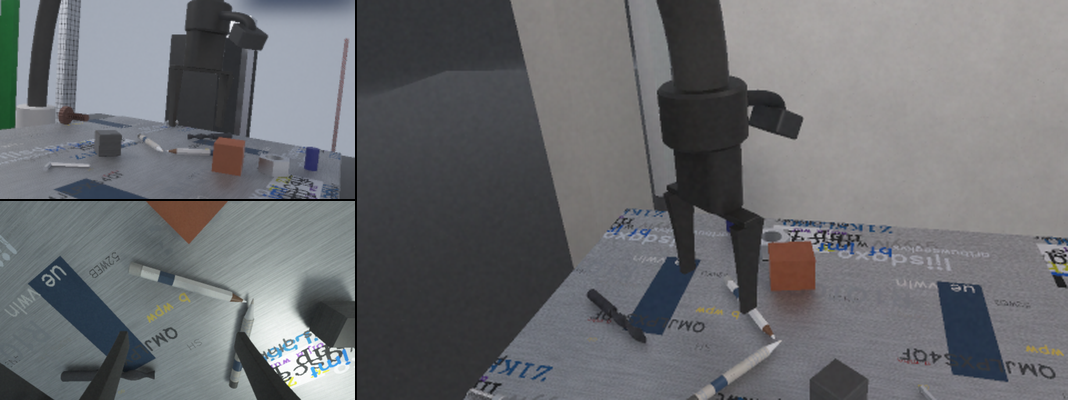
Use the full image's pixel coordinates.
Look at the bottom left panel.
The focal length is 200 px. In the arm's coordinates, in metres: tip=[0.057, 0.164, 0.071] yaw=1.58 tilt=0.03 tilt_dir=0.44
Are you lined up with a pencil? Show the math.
Pencil: pixel (182, 283)
Spot straight below the gripper: (179, 315)
Error right in the image ~ 0.001 m
Error up in the image ~ 0.036 m
Image right, in the arm's axes = (cos(yaw), sin(yaw)) = (cos(1.58), sin(1.58)) = (-0.009, 1.000)
Image up, in the arm's axes = (-sin(yaw), cos(yaw)) = (-1.000, -0.009)
Move = error right * image right + error up * image up = 0.001 * (-0.009, 1.000) + 0.036 * (-1.000, -0.009) = (-0.036, 0.001) m
Goal = tip + move = (0.057, 0.164) + (-0.036, 0.001) = (0.021, 0.165) m
Length of the move = sqrt((-0.036)**2 + 0.001**2) = 0.036 m
Lined up (within 0.02 m)? 0.036 >= 0.02, so no
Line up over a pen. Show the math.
Pen: pixel (247, 329)
Spot straight below the gripper: (179, 315)
Error right in the image ~ 0.065 m
Error up in the image ~ -0.010 m
Image right, in the arm's axes = (cos(yaw), sin(yaw)) = (cos(1.58), sin(1.58)) = (-0.009, 1.000)
Image up, in the arm's axes = (-sin(yaw), cos(yaw)) = (-1.000, -0.009)
Move = error right * image right + error up * image up = 0.065 * (-0.009, 1.000) + (-0.010) * (-1.000, -0.009) = (0.009, 0.065) m
Goal = tip + move = (0.057, 0.164) + (0.009, 0.065) = (0.066, 0.229) m
Length of the move = sqrt(0.009**2 + 0.065**2) = 0.066 m
Already lined up (within 0.02 m)? 0.066 >= 0.02, so no
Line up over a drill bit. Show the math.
Drill bit: pixel (91, 373)
Spot straight below the gripper: (179, 315)
Error right in the image ~ -0.095 m
Error up in the image ~ -0.068 m
Image right, in the arm's axes = (cos(yaw), sin(yaw)) = (cos(1.58), sin(1.58)) = (-0.009, 1.000)
Image up, in the arm's axes = (-sin(yaw), cos(yaw)) = (-1.000, -0.009)
Move = error right * image right + error up * image up = -0.095 * (-0.009, 1.000) + (-0.068) * (-1.000, -0.009) = (0.069, -0.094) m
Goal = tip + move = (0.057, 0.164) + (0.069, -0.094) = (0.126, 0.070) m
Length of the move = sqrt(0.069**2 + (-0.094)**2) = 0.117 m
Already lined up (within 0.02 m)? 0.117 >= 0.02, so no
